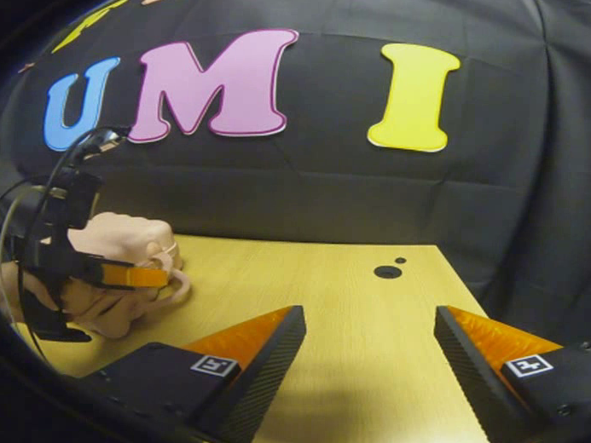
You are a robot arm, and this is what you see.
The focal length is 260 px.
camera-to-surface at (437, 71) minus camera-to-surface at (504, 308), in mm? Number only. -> -162
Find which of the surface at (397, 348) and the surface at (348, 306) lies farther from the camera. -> surface at (348, 306)
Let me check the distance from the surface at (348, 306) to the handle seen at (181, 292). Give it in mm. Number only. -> 282
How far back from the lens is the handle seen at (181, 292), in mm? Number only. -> 387
